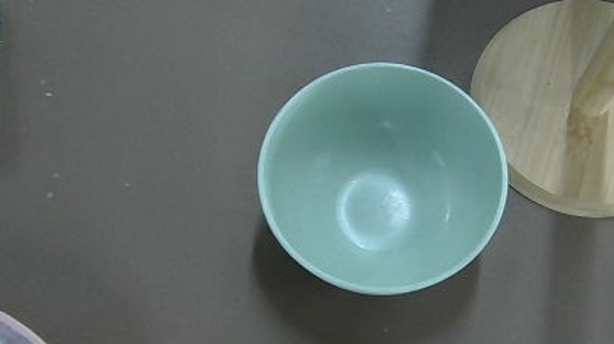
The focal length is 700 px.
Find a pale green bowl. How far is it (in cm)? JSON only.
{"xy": [384, 175], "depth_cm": 42.6}
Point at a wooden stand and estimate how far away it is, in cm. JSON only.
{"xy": [585, 86], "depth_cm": 42.1}
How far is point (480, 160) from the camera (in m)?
0.395
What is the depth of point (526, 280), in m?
0.424
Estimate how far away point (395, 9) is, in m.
0.470
